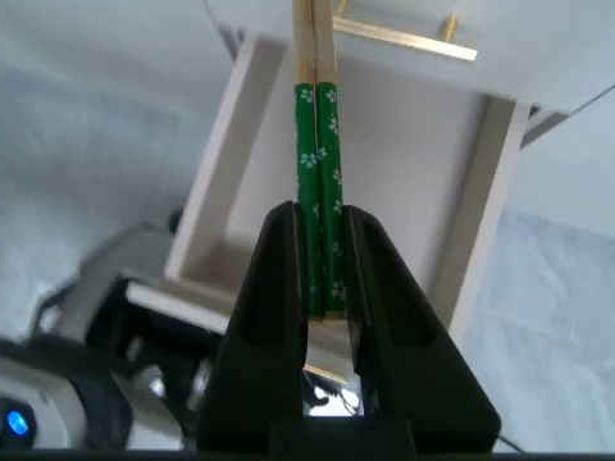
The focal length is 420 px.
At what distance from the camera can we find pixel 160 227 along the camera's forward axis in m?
1.029

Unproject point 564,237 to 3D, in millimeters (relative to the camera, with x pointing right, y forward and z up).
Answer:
(549, 915, -15)

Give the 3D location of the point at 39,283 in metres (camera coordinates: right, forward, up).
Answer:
(-0.703, 1.067, -0.140)

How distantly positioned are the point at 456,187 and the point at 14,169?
1.106 m

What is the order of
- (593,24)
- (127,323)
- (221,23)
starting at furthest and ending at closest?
(127,323) → (221,23) → (593,24)

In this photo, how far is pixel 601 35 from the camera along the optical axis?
11.85 inches

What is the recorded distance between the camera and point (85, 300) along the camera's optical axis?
0.814 metres

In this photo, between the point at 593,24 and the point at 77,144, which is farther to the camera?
the point at 77,144

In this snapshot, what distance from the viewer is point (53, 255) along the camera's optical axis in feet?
3.490

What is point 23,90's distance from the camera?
1.099m

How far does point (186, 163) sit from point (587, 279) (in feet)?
3.083

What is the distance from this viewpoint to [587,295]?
35.23 inches

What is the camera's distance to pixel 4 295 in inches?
42.40

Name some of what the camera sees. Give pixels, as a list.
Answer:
- chopsticks (314, 154)

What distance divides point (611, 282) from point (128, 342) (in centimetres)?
101.3

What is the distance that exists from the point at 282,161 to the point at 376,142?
146 millimetres

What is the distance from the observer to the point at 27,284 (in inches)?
42.16

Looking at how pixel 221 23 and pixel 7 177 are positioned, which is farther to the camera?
pixel 7 177
